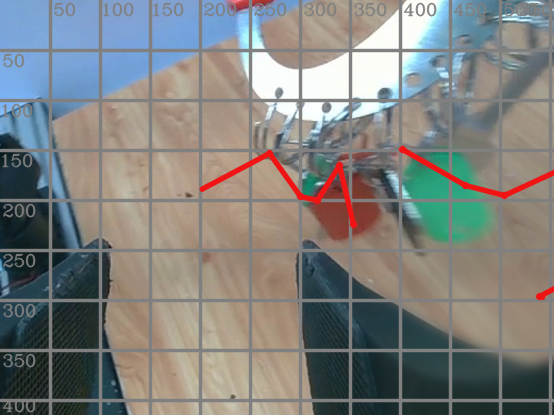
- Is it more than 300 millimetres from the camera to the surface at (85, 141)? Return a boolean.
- True
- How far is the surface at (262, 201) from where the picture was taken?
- Around 580 millimetres.
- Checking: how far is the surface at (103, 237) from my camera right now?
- About 592 millimetres from the camera.
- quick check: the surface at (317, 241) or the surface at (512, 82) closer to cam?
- The surface at (512, 82) is nearer.
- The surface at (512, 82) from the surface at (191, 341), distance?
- roughly 400 millimetres
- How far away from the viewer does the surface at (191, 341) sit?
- Maybe 492 millimetres.
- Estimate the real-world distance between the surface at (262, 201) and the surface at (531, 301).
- About 261 millimetres, straight-line.
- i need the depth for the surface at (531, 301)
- Estimated at 461 millimetres.
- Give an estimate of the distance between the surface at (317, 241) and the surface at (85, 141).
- Just about 359 millimetres.
